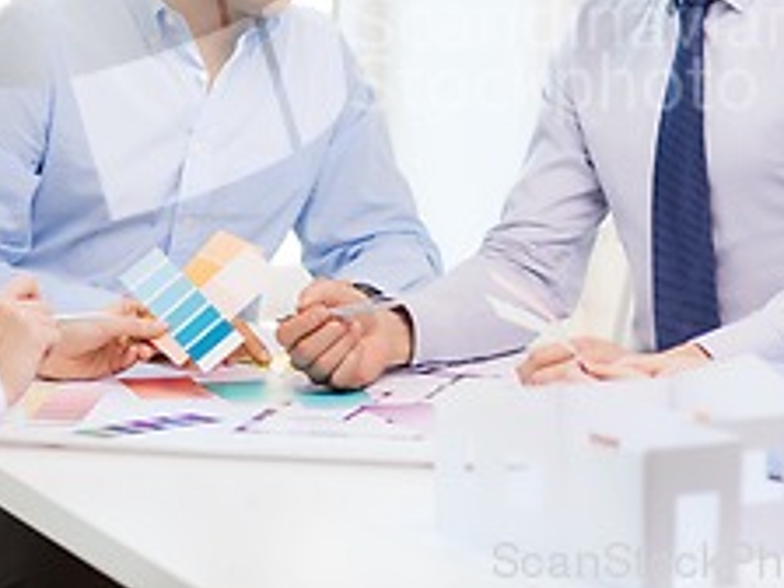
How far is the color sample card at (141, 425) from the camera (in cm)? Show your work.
Edge pixels: (80, 434), (214, 416)
Real size ≈ 11.7 cm
Apparent size = sqrt((214 - 80)^2 + (434 - 416)^2) = 135 px
Focal length ≈ 2650 px
Distance from the camera = focal length * real size / apparent size = 2650 * 11.7 / 135 = 229.7 cm
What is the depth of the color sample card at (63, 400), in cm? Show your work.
Edge pixels: (21, 402), (98, 402)
Real size ≈ 7.0 cm
Apparent size = 98 - 21 = 77 px
Distance from the camera = focal length * real size / apparent size = 2650 * 7.0 / 77 = 240.9 cm
